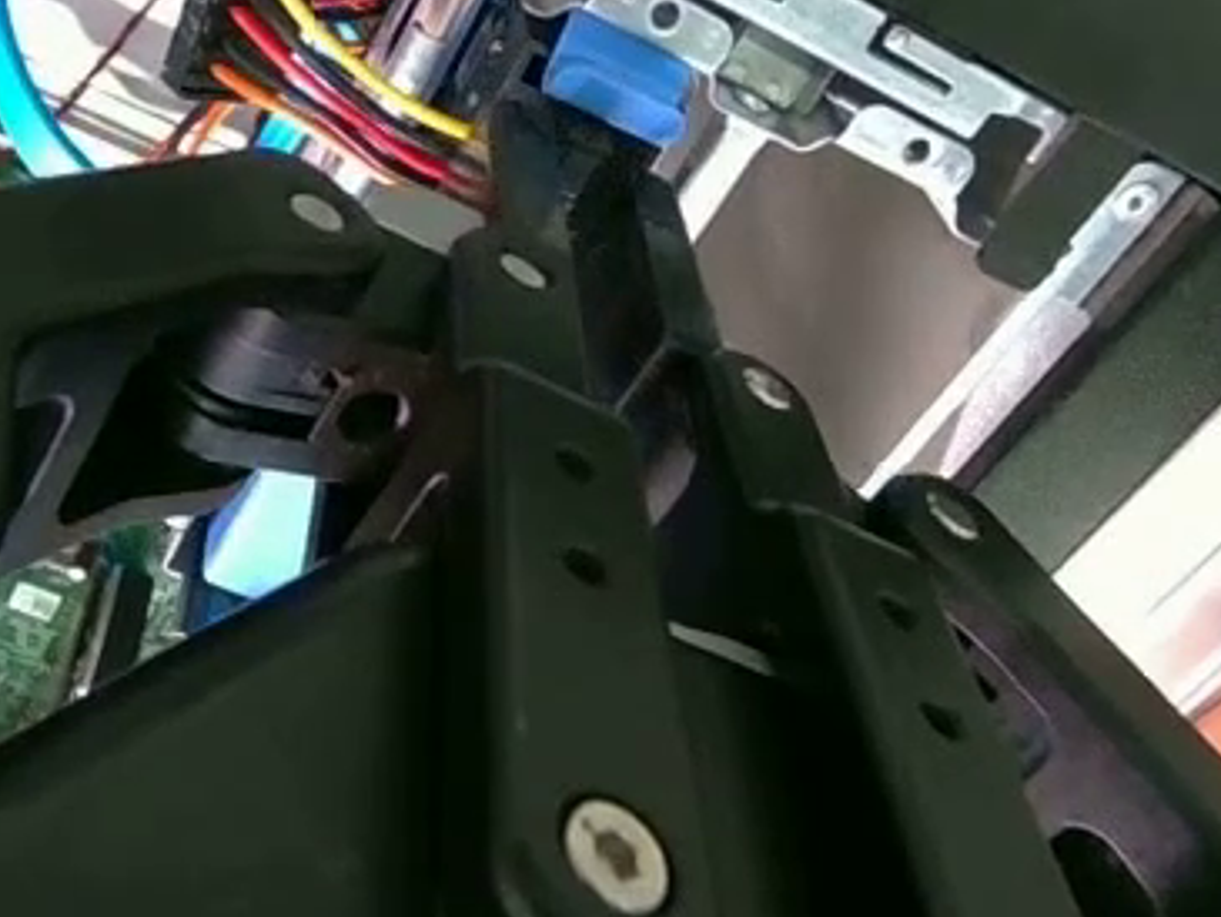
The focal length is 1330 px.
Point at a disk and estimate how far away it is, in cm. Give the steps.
Pixel: (607, 88)
Endpoints: (552, 44), (686, 111)
Apparent size = sqrt((686 - 552)^2 + (111 - 44)^2) = 150 px
Actual size: about 1.7 cm
Depth = focal length * actual size / apparent size = 1330 * 1.7 / 150 = 15.1 cm
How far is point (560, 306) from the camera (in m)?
0.115
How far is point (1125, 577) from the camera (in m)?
0.410
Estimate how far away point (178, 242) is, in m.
0.098
